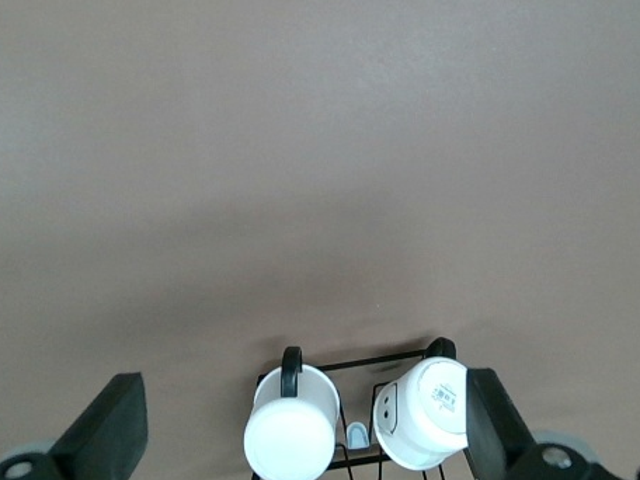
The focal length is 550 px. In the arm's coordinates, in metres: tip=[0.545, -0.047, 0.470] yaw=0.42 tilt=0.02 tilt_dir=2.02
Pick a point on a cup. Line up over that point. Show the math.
Cup: at (291, 428)
Where the gripper would land: (330, 192)
Offset right in the picture ≈ -0.038 m
Offset up in the picture ≈ -0.204 m
Picture right, in the arm's axes = (cos(yaw), sin(yaw)) = (cos(0.42), sin(0.42)) = (0.913, 0.408)
Picture up, in the arm's axes = (-sin(yaw), cos(yaw)) = (-0.408, 0.913)
Move = offset right · picture right + offset up · picture up = -0.038 · (0.913, 0.408) + (-0.204) · (-0.408, 0.913) = (0.049, -0.202) m
New position = tip + move = (0.545, -0.047) + (0.049, -0.202) = (0.594, -0.249) m
Distance to move = √(0.049² + (-0.202)²) = 0.208 m
Lined up before the move (within 0.02 m)? 0.208 ≥ 0.02, so no
